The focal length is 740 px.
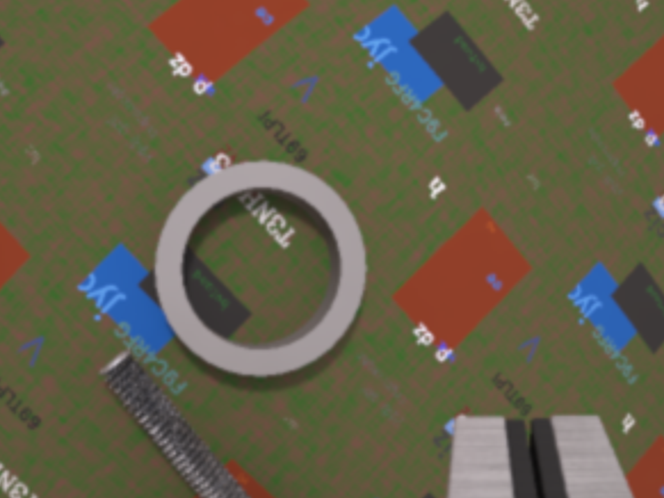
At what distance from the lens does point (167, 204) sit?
361 millimetres

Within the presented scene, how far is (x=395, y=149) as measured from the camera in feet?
1.271

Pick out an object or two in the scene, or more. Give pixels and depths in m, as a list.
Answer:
- bolt (199, 467): 0.338 m

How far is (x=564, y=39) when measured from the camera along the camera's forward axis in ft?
1.350

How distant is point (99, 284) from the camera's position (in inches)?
13.89

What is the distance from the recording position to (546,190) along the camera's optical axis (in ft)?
1.335

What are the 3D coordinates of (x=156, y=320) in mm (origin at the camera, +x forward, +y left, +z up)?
(359, 87, -34)

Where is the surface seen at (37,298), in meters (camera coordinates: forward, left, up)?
(0.346, 0.145, -0.020)

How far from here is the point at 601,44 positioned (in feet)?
1.369

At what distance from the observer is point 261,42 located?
0.372 meters

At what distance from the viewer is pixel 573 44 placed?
413 millimetres
